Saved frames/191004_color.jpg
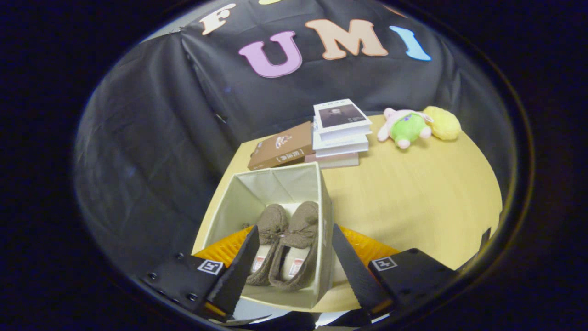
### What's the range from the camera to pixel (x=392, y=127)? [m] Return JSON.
{"result_m": 0.415}

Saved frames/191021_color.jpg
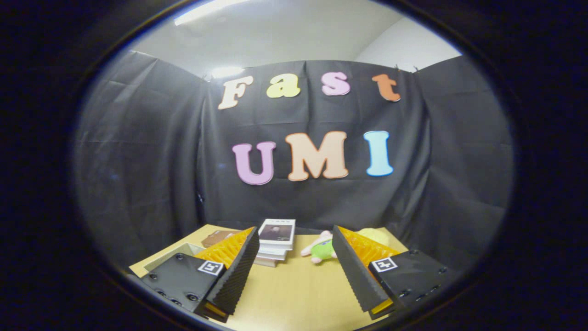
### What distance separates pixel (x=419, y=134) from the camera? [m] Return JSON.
{"result_m": 0.715}

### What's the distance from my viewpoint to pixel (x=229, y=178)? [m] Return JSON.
{"result_m": 1.009}

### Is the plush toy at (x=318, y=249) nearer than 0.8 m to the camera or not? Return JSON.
{"result": true}

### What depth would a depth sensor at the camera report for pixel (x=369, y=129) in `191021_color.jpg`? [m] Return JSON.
{"result_m": 0.815}

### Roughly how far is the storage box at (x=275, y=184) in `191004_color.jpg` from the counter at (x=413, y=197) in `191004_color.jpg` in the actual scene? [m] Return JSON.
{"result_m": 0.349}

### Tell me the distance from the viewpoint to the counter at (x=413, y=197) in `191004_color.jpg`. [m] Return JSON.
{"result_m": 0.298}

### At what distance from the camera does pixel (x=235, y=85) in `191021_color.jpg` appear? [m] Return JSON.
{"result_m": 0.965}

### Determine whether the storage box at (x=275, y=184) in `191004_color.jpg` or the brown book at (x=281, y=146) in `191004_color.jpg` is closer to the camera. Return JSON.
{"result": "storage box"}

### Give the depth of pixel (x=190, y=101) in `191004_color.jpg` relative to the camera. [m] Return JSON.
{"result_m": 0.596}

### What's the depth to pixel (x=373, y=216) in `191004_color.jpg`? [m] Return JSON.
{"result_m": 0.311}

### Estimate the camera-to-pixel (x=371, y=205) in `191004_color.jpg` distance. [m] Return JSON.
{"result_m": 0.334}

